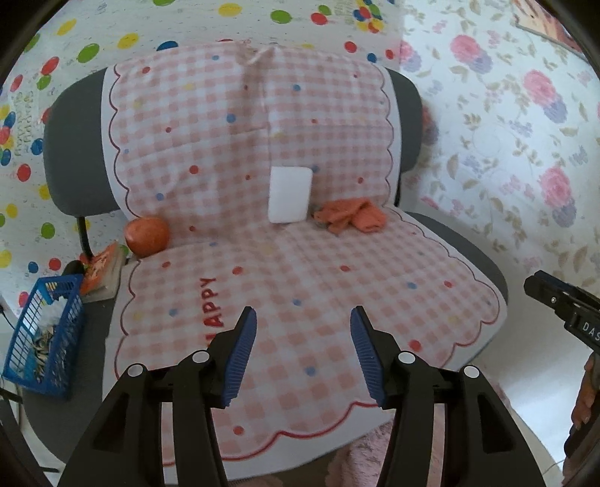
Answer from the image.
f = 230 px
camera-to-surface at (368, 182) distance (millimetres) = 483
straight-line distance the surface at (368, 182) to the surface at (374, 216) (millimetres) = 102
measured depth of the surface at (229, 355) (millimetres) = 77
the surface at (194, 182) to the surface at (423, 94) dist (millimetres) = 737
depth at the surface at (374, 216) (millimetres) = 431
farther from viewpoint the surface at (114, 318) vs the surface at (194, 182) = surface at (194, 182)
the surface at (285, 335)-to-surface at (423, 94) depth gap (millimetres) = 318
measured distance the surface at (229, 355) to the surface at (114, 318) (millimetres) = 266
